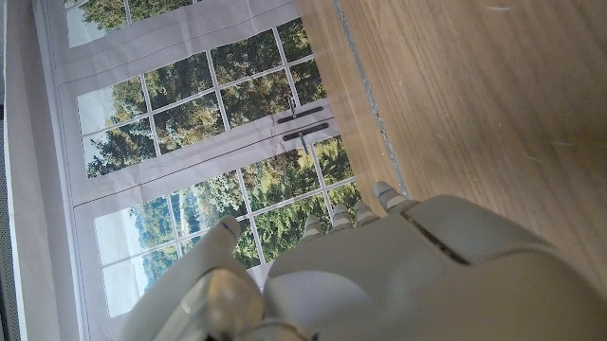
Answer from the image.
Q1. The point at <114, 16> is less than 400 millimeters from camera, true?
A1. No

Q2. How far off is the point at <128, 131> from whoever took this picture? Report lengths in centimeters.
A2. 58

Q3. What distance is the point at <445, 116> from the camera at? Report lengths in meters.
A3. 0.17

